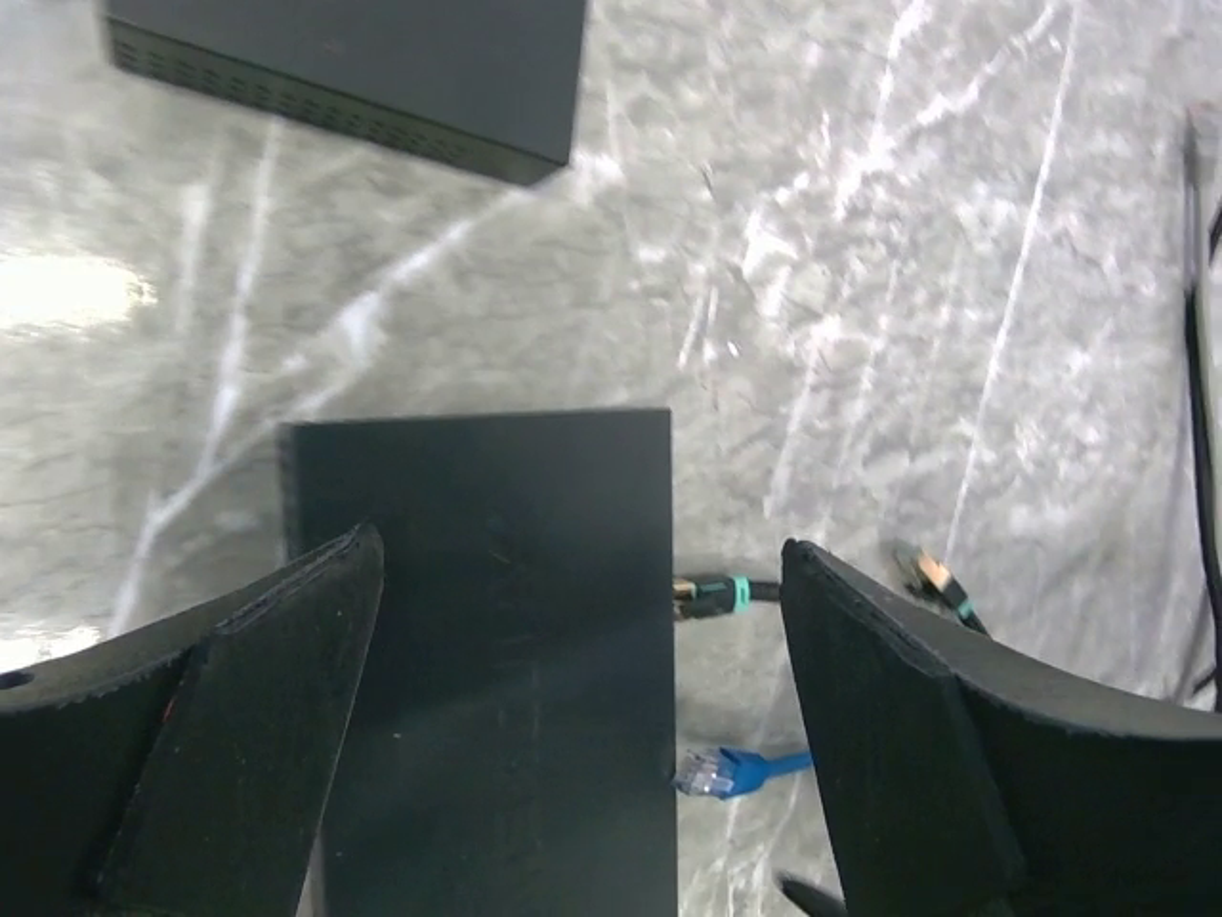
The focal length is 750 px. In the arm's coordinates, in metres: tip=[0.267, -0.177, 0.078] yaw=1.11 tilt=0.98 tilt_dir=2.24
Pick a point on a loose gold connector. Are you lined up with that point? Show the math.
Loose gold connector: pixel (936, 579)
Where the gripper would land, going straight down: (496, 529)
Offset right in the picture ≈ 0.192 m
Offset up in the picture ≈ -0.032 m
Picture right, in the arm's axes = (cos(yaw), sin(yaw)) = (cos(1.11), sin(1.11)) = (0.445, 0.896)
Picture up, in the arm's axes = (-sin(yaw), cos(yaw)) = (-0.896, 0.445)
Move = offset right × picture right + offset up × picture up = 0.192 × (0.445, 0.896) + (-0.032) × (-0.896, 0.445) = (0.114, 0.158) m
Target = tip + move = (0.267, -0.177) + (0.114, 0.158) = (0.381, -0.019) m
Length of the move = √(0.114² + 0.158²) = 0.195 m
Lined up (within 0.02 m)? 0.195 ≥ 0.02, so no
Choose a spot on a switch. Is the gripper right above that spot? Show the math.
Switch: pixel (478, 650)
Where the gripper would land, going straight down: (496, 529)
Offset right in the picture ≈ -0.005 m
Offset up in the picture ≈ -0.029 m
Picture right, in the arm's axes = (cos(yaw), sin(yaw)) = (cos(1.11), sin(1.11)) = (0.445, 0.896)
Picture up, in the arm's axes = (-sin(yaw), cos(yaw)) = (-0.896, 0.445)
Move = offset right × picture right + offset up × picture up = -0.005 × (0.445, 0.896) + (-0.029) × (-0.896, 0.445) = (0.024, -0.017) m
Target = tip + move = (0.267, -0.177) + (0.024, -0.017) = (0.291, -0.194) m
Length of the move = √(0.024² + (-0.017)²) = 0.029 m
Lined up (within 0.02 m)? 0.029 ≥ 0.02, so no
